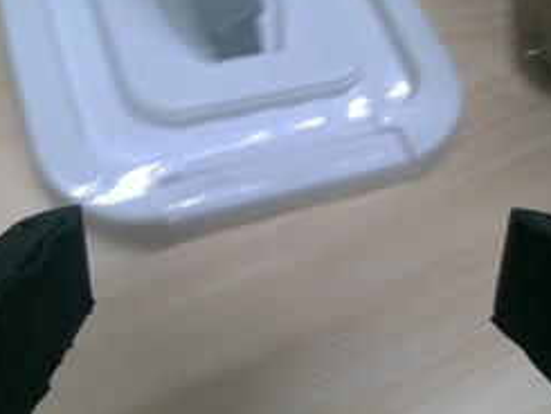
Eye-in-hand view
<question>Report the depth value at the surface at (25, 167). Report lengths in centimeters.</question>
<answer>16.8 cm</answer>
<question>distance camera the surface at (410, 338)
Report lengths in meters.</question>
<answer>0.167 m</answer>
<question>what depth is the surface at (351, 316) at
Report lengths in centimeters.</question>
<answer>16.6 cm</answer>
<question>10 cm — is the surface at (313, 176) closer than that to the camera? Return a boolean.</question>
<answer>False</answer>
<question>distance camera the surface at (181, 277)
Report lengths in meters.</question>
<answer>0.161 m</answer>
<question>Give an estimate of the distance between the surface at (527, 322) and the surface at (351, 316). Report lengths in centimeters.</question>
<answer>8.5 cm</answer>
